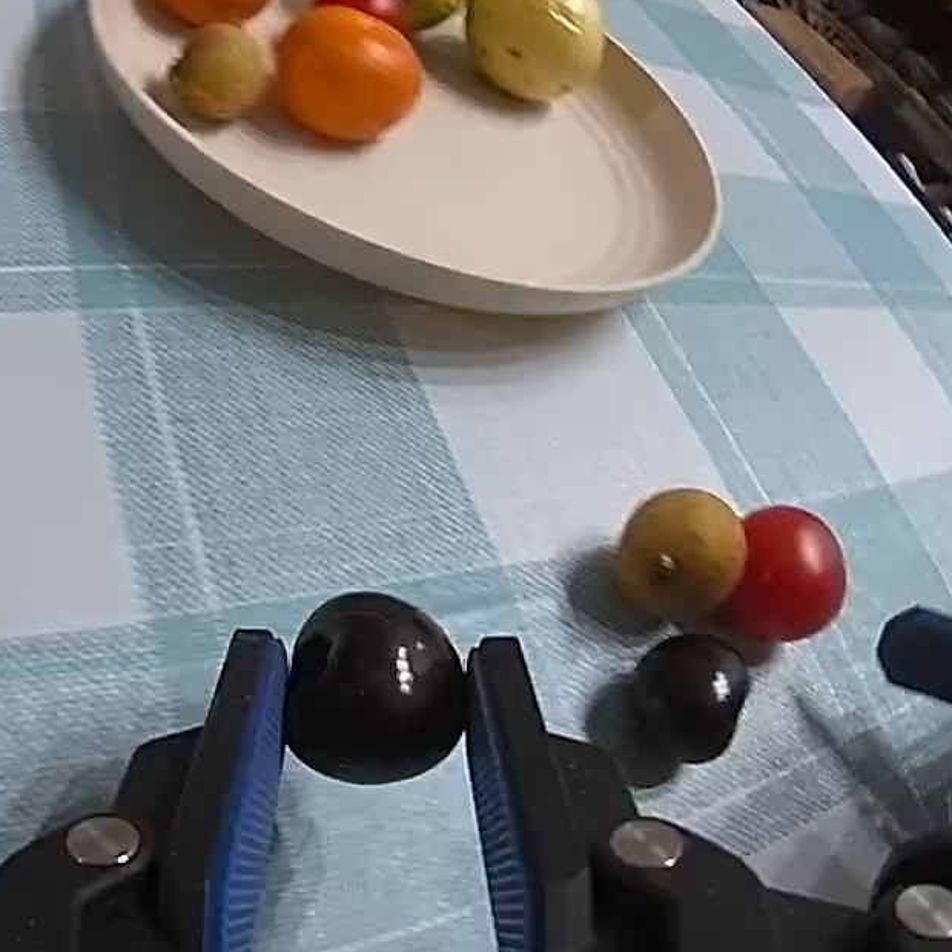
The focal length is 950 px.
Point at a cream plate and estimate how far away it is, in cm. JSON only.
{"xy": [525, 209], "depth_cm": 27.7}
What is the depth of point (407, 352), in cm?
22.7
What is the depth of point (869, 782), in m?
0.20
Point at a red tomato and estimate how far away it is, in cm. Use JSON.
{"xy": [782, 573], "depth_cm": 19.4}
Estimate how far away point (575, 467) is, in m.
0.22
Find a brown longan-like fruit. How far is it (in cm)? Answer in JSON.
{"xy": [682, 555], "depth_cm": 18.8}
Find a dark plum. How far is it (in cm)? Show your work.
Pixel: (375, 708)
Endpoints: (374, 786), (381, 594)
Span in the image = sqrt((381 - 374)^2 + (786 - 594)^2) = 192 px
Real span: about 2.5 cm
Distance from the camera = focal length * real span / span in the image = 950 * 2.5 / 192 = 12.4 cm
